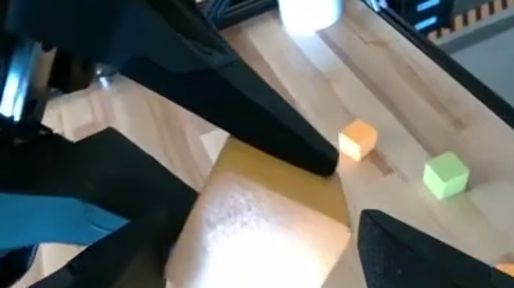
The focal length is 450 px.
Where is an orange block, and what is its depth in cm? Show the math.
Position in the image: (359, 135)
Endpoints: (345, 128), (369, 151)
Span in pixels = sqrt((369 - 345)^2 + (151 - 128)^2) = 33 px
Actual span: about 3.7 cm
Depth = focal length * actual span / span in pixels = 450 * 3.7 / 33 = 50.5 cm
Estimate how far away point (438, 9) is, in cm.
84.6
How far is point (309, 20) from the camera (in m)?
0.674
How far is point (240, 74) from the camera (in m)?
0.104
